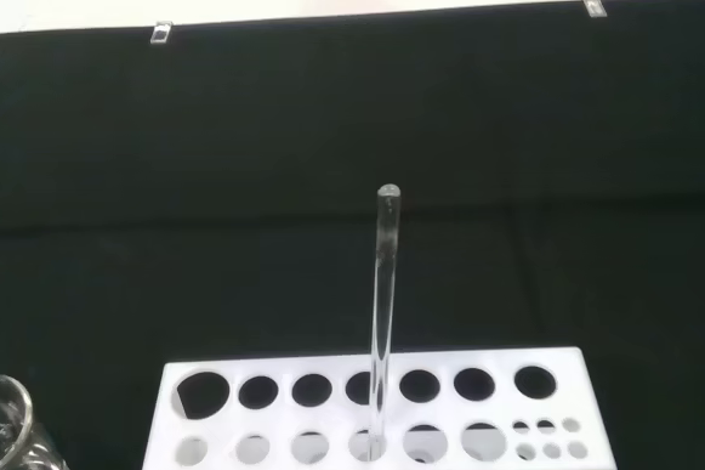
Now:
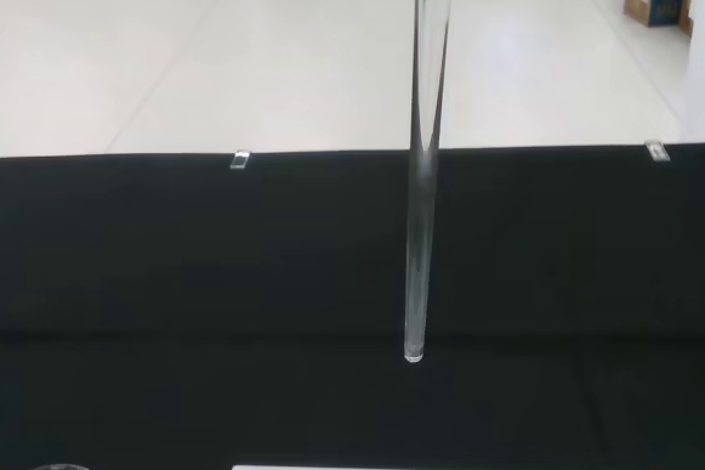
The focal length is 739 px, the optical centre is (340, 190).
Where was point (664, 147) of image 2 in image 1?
[601, 2]
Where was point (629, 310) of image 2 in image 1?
[563, 176]
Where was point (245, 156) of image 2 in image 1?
[166, 29]
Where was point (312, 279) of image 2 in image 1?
[245, 162]
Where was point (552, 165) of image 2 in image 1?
[489, 27]
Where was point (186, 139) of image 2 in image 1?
[107, 7]
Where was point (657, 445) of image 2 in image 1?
[588, 308]
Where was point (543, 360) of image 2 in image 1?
[479, 231]
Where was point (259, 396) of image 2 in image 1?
[195, 286]
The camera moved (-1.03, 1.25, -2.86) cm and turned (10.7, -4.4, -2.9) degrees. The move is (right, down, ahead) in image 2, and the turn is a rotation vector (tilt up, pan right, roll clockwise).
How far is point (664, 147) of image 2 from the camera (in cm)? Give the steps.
Same point in image 1: (601, 2)
Lens distortion: small
With the camera's turn undone = (601, 2) rotated by (-10.7, 4.4, 2.9) degrees = (664, 155)
Parallax in y = 155 − 147 = 8 px, too small to triangulate
Depth by eye ≈ 88.3 cm
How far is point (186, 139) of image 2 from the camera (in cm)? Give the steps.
Same point in image 1: (107, 7)
Lens distortion: small
With the camera's turn undone = (107, 7) rotated by (-10.7, 4.4, 2.9) degrees = (179, 141)
Parallax in x = 179 − 186 = -7 px, too small to triangulate
Depth by eye ≈ 250.7 cm
